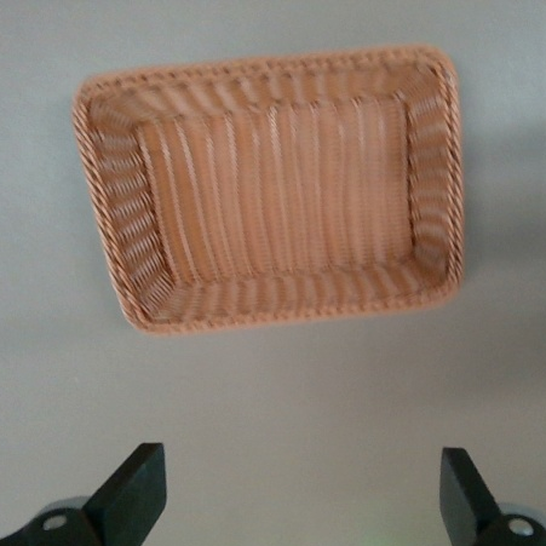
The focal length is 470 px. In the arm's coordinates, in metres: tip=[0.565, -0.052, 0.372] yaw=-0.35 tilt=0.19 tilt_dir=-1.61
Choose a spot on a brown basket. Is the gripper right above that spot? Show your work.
Brown basket: at (265, 190)
Where the gripper would land: (304, 262)
Gap right in the image ≈ -0.038 m
Gap up in the image ≈ 0.080 m
Image right, in the arm's axes = (cos(yaw), sin(yaw)) = (cos(-0.35), sin(-0.35)) = (0.939, -0.343)
Image up, in the arm's axes = (-sin(yaw), cos(yaw)) = (0.343, 0.939)
Move = gap right × image right + gap up × image up = -0.038 × (0.939, -0.343) + 0.080 × (0.343, 0.939) = (-0.008, 0.088) m
New position = tip + move = (0.565, -0.052) + (-0.008, 0.088) = (0.557, 0.036) m
Length of the move = √((-0.008)² + 0.088²) = 0.088 m
Lined up (within 0.02 m)? 0.088 ≥ 0.02, so no
